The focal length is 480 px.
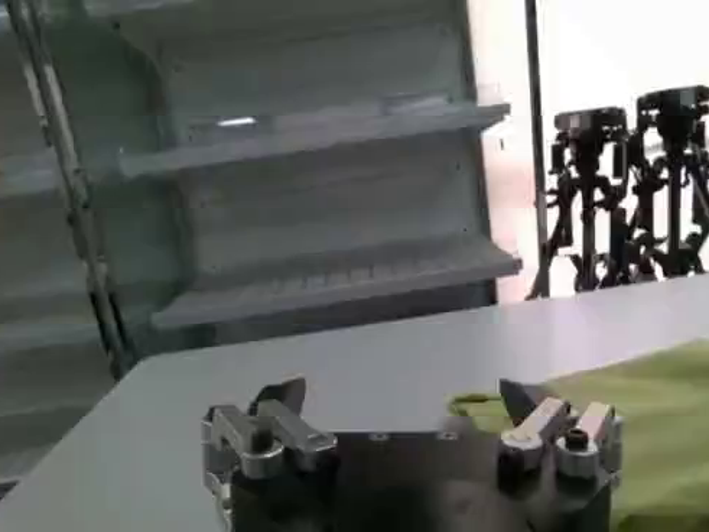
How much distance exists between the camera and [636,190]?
119.4 cm

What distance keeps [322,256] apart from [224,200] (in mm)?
337

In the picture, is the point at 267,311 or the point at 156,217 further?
the point at 156,217

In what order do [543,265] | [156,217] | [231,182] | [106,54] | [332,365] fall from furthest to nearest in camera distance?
[231,182], [156,217], [106,54], [543,265], [332,365]

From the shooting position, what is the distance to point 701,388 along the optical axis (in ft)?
1.239

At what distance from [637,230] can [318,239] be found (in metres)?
0.911

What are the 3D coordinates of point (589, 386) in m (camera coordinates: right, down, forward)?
(0.206, 0.105, 0.405)

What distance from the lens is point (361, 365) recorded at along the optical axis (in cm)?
58.3

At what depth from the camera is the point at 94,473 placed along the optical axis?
1.483 ft

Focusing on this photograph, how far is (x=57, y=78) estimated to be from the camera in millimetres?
941

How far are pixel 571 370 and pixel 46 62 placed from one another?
1.050 m

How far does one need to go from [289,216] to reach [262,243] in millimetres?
120

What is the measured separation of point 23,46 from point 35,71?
4.9 centimetres

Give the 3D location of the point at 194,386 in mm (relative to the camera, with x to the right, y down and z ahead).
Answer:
(-199, 151, 601)

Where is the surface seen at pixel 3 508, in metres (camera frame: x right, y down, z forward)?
(-0.305, 0.211, 0.423)

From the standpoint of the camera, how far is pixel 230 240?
147.1 cm

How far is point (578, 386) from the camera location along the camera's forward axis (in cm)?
40.7

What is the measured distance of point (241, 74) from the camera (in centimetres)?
139.7

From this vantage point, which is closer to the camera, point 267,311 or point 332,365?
point 332,365

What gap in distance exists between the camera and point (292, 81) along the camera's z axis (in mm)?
1405

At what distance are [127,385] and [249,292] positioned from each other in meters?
0.599

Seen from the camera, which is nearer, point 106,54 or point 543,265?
point 543,265

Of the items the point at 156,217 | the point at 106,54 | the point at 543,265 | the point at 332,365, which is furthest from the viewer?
the point at 156,217
